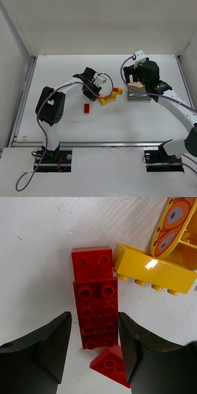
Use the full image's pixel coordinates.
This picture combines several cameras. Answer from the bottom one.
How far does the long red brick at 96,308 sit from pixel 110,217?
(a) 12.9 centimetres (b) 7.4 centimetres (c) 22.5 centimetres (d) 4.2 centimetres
(b)
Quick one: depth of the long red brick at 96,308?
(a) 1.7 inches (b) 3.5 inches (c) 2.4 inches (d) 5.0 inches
(d)
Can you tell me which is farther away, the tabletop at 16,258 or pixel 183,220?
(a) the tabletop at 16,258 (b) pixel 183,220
(a)
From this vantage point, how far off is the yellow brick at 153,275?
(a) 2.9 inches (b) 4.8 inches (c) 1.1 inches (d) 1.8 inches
(b)
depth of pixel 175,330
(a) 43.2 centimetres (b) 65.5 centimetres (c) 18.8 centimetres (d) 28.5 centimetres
(c)
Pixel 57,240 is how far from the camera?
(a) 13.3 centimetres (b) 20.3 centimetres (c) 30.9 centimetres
(a)
